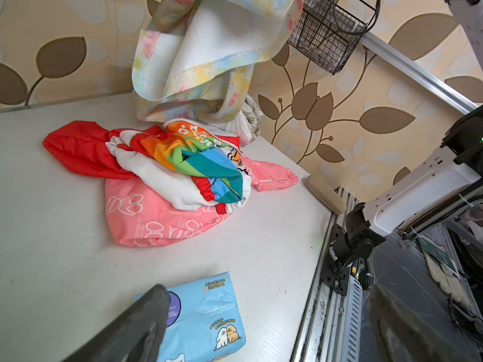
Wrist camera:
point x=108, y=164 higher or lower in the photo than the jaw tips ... higher
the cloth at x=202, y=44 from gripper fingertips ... 38.3 cm
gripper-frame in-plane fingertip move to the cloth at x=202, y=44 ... left 10.9 cm / up 12.7 cm
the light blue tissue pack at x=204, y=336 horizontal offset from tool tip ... left 8.3 cm
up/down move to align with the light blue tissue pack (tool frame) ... down 20.1 cm
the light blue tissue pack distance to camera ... 26.4 cm
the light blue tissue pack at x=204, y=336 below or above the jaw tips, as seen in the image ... below
